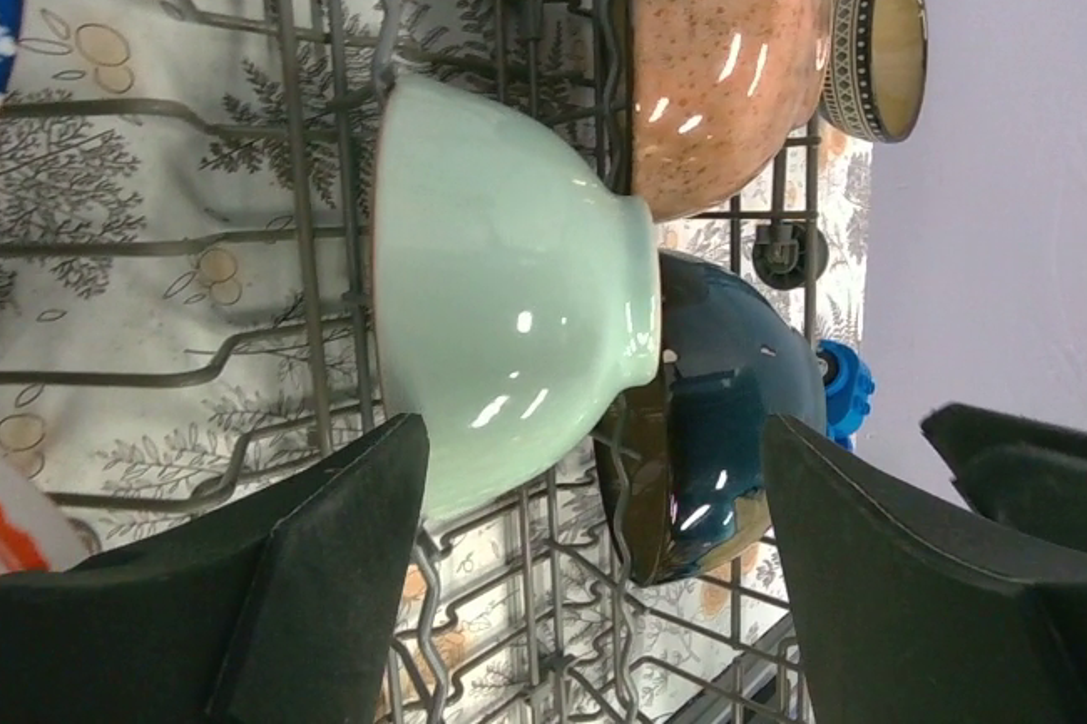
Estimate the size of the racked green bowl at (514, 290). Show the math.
Real size ≈ 9.5 cm
Edge pixels: (515, 111), (515, 487)
Apparent size = 487 − 111 = 376 px
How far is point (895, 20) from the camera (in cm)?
44.6
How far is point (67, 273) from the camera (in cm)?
17.4
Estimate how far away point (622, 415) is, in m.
0.23
